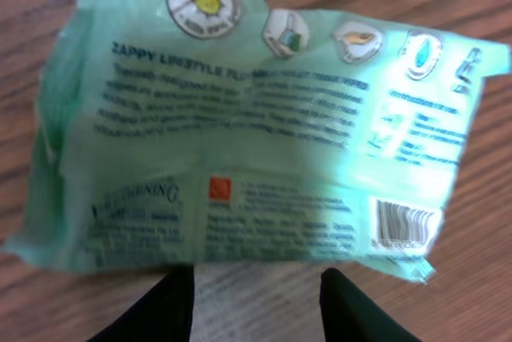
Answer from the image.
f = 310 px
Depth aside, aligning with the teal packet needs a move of 1 millimeter to the left and 44 millimeters up.
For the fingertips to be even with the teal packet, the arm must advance 19 millimeters.
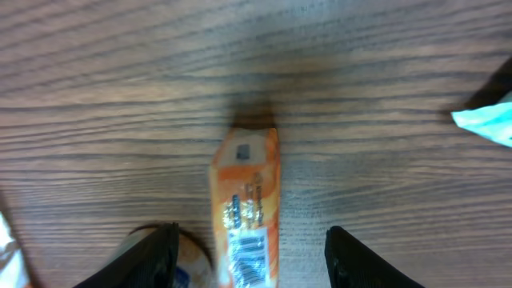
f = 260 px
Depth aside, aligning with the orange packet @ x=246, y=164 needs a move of 3 millimeters to the left and 24 millimeters up.
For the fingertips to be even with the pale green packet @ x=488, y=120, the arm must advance 32 millimeters.
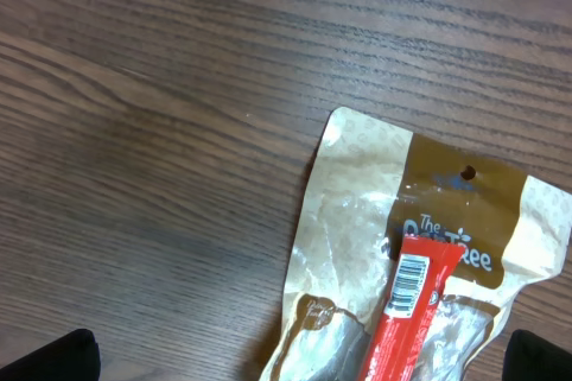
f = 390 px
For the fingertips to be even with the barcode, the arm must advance 90 millimeters.
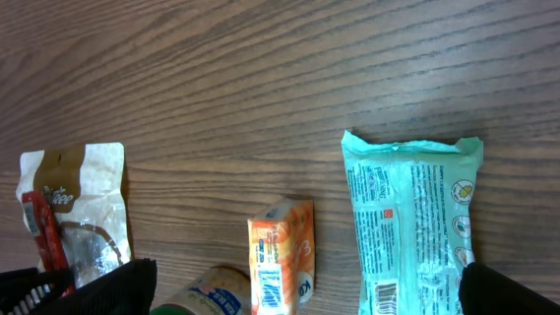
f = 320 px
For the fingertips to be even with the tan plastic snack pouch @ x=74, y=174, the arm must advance 191 millimeters.
